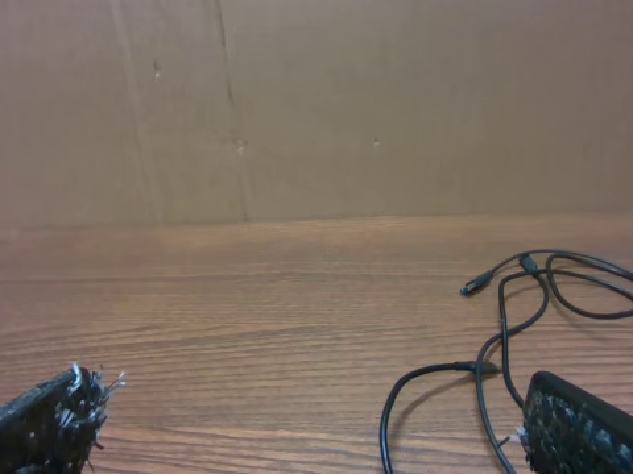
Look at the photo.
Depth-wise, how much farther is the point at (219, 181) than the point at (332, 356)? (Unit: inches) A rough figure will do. approx. 10 in
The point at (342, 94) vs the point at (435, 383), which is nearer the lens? the point at (435, 383)
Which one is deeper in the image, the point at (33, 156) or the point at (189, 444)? the point at (33, 156)
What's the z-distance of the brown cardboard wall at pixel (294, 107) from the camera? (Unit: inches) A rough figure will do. approx. 23 in
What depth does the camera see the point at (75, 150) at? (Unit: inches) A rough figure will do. approx. 25 in
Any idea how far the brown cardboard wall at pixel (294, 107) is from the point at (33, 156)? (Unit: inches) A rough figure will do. approx. 16 in
